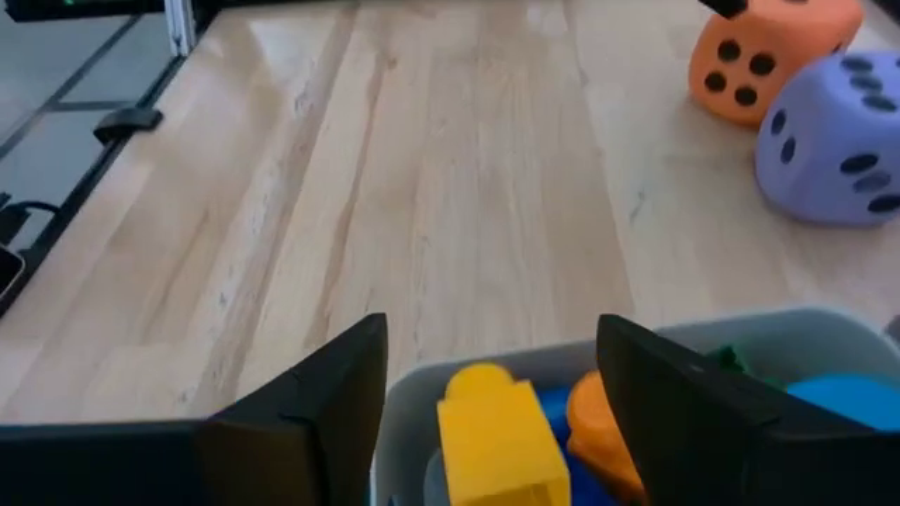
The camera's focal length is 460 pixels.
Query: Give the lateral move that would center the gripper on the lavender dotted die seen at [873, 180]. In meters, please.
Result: Right by 0.228 m
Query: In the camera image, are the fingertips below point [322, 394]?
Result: No
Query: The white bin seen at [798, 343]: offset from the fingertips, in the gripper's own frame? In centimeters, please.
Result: Right by 13.3 cm, then down by 4.4 cm, then forward by 6.6 cm
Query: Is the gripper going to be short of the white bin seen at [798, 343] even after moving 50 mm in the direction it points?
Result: Yes
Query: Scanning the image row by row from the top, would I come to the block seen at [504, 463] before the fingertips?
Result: No
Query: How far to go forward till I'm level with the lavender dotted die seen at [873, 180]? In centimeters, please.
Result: 15.9 cm
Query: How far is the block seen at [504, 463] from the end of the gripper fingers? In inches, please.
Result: 1.7 in
